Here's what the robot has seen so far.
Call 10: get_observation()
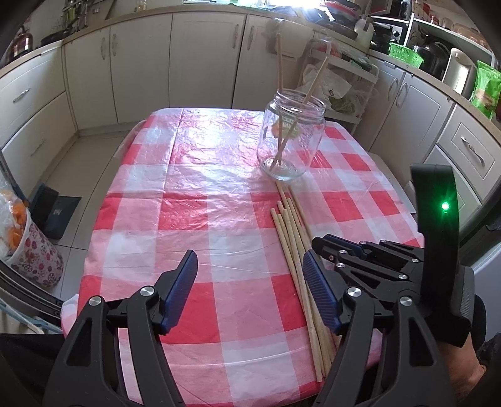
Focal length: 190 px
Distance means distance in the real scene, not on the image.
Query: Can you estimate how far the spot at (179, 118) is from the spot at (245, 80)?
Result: About 74.1 centimeters.
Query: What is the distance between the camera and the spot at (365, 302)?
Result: About 6.2 centimeters.
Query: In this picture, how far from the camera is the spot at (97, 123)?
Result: About 89.4 centimeters.
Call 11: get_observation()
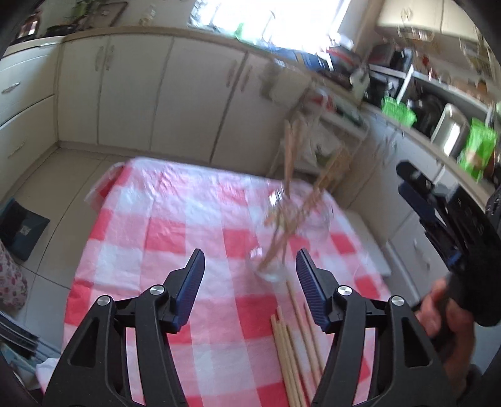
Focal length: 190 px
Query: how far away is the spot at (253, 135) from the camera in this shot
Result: About 99.7 centimeters.
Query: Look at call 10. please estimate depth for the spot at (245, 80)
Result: About 89.0 centimeters.
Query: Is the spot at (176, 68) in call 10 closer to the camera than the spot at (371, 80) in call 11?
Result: Yes.
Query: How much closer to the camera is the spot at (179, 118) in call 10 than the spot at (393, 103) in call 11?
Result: 34.8 centimeters.
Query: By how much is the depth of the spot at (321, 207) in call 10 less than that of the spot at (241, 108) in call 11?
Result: 64.5 centimeters.
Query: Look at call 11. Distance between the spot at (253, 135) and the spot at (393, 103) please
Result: About 81.2 centimeters.
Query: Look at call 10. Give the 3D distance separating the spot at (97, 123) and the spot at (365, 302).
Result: About 145.7 centimeters.
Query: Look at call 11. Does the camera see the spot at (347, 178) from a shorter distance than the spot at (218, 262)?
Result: No.
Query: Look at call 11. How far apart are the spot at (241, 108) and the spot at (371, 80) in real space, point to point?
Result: About 101.9 centimeters.
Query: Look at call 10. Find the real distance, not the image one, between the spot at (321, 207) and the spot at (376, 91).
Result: About 97.5 centimeters.
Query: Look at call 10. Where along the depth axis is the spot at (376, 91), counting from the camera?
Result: About 74.0 centimeters.
